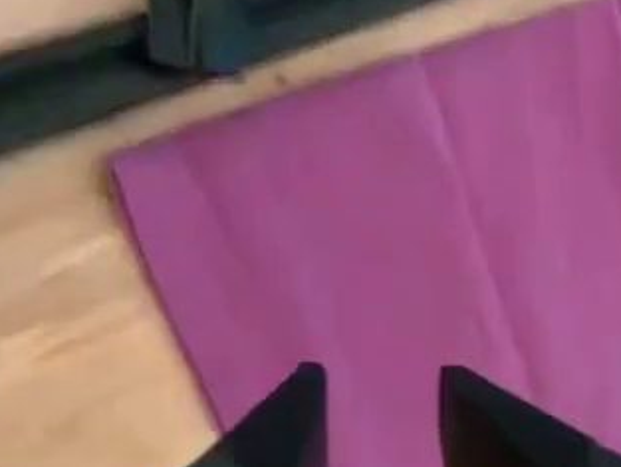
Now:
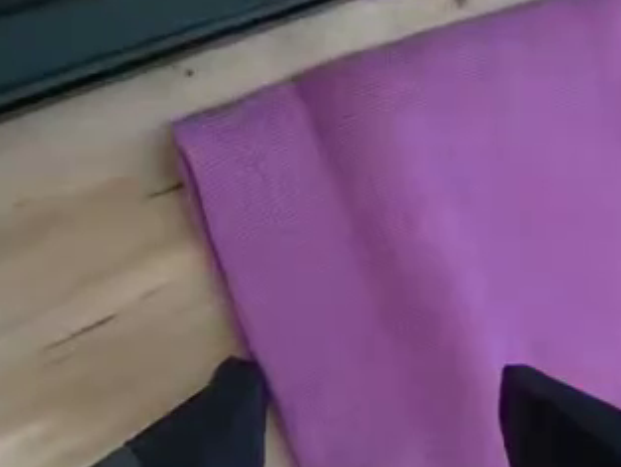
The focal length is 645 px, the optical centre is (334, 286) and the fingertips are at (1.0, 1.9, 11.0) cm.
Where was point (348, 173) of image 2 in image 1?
[216, 193]
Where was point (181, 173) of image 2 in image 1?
[113, 187]
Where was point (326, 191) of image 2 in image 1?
[200, 198]
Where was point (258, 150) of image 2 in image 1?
[160, 177]
